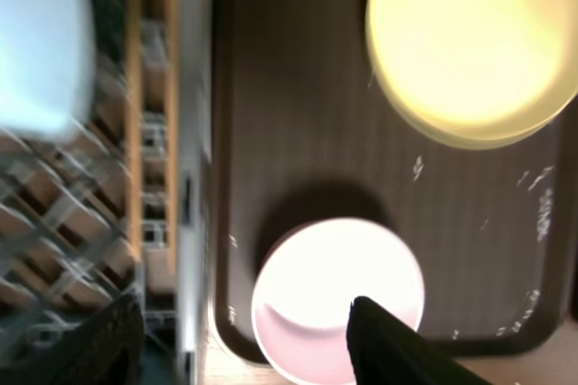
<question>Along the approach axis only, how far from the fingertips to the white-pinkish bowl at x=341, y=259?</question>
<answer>about 15.2 centimeters</answer>
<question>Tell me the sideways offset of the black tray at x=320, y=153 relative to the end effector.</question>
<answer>right 6.1 centimeters</answer>
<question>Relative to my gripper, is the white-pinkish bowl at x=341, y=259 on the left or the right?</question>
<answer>right</answer>
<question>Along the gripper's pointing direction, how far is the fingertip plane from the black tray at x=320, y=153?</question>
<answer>about 18.2 centimeters</answer>
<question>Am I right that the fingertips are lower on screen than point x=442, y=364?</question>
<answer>no</answer>
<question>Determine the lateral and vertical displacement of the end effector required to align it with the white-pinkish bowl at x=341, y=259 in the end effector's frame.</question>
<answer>right 8.0 centimeters; down 9.6 centimeters</answer>
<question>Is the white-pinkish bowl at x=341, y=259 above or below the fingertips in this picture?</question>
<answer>above</answer>
